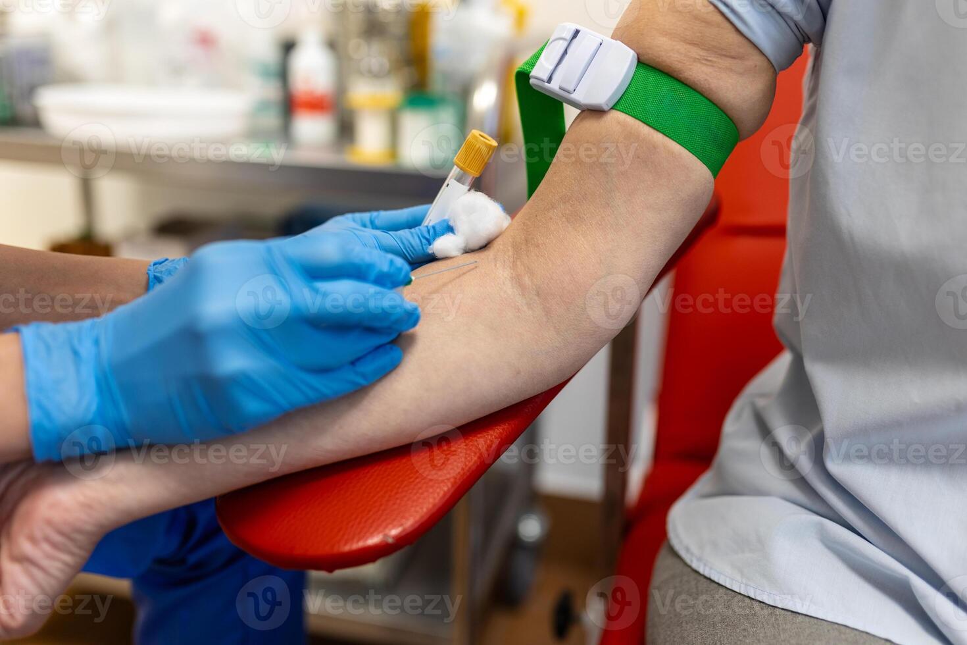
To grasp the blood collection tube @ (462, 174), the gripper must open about 13 millimetres.
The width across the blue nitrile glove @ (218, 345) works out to 80 millimetres.
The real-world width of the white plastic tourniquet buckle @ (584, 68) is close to 41 millimetres.
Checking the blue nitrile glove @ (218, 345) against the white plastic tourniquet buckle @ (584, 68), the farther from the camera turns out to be the white plastic tourniquet buckle.
